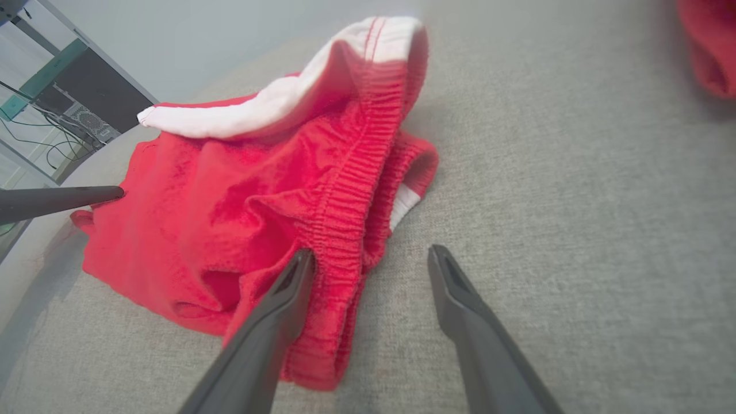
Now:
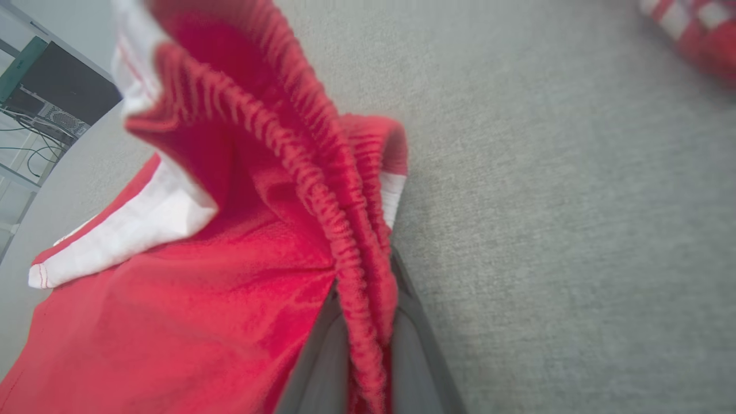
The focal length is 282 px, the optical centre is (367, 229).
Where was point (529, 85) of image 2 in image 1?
[639, 227]
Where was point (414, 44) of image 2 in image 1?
[490, 143]
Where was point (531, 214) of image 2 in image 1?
[646, 403]
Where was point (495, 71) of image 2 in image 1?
[594, 200]
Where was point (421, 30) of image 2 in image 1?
[498, 128]
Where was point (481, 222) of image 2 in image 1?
[581, 399]
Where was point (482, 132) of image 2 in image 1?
[581, 275]
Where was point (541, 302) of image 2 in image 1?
out of view
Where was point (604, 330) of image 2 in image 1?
out of view
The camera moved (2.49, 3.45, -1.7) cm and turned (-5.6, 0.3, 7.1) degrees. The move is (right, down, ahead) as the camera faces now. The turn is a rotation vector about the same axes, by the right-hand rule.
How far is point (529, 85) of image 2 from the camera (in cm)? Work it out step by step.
In image 1: (639, 227)
Lens distortion: too large to triangulate
Estimated depth ≈ 10.5 cm
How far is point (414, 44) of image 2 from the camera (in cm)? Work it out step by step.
In image 1: (490, 143)
Lens distortion: small
Corrected for the turn = (490, 143) rotated by (5.6, -0.3, -7.1) degrees = (479, 97)
Parallax in x = 479 - 414 = 65 px
Pixels from centre = 479 - 367 = 112 px
Depth = (focal length × move right - pixels from centre × move ahead) / parallax = (282 × 2.49 - 112 × (-1.7)) / 65 = (702.18 - (-190.4)) / 65 = 892.58 / 65 = 13.7 cm
